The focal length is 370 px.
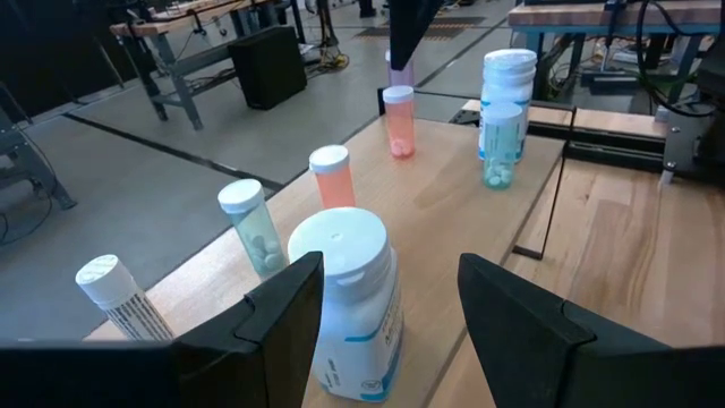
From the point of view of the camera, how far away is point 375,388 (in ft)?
0.531

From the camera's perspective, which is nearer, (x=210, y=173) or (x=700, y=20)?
(x=700, y=20)

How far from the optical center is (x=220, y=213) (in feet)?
6.688

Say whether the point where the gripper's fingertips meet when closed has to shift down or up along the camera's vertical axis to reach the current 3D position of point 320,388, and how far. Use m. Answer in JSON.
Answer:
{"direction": "down", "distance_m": 0.070}

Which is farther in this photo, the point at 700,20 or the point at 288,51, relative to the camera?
the point at 288,51

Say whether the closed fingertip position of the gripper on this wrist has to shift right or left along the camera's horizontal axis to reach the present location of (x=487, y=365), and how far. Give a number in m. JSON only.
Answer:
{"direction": "right", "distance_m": 0.019}

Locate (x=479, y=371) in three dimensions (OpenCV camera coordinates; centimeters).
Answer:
(10.1, 14.4, 32.1)

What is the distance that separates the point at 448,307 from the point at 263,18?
379.4 centimetres

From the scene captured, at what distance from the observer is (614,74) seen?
2095 millimetres

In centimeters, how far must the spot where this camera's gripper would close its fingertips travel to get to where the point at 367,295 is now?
3.1

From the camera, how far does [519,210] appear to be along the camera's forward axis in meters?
0.262

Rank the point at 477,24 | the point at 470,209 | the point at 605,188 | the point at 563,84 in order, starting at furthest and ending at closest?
1. the point at 477,24
2. the point at 563,84
3. the point at 605,188
4. the point at 470,209

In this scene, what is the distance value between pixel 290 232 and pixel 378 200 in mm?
74

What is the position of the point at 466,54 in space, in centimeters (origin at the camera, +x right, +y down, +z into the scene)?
(100.0, -150.0, 360.3)

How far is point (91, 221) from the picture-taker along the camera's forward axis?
2156 millimetres

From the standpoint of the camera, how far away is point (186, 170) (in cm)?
249.3

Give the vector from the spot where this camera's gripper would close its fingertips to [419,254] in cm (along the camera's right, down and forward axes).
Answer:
(2.6, 1.2, 13.2)

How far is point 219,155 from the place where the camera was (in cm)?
261.1

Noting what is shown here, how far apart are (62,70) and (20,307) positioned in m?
3.011

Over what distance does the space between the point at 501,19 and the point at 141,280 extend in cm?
462.4

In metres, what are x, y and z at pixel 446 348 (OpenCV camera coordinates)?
(0.042, 0.072, 0.187)

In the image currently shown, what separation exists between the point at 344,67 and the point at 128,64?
2.449m

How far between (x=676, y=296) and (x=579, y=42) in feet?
7.863

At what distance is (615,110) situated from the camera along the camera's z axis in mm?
1953

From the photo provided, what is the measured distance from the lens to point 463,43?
3880 mm

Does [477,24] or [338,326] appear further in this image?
[477,24]

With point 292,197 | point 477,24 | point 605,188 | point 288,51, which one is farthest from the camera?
point 477,24
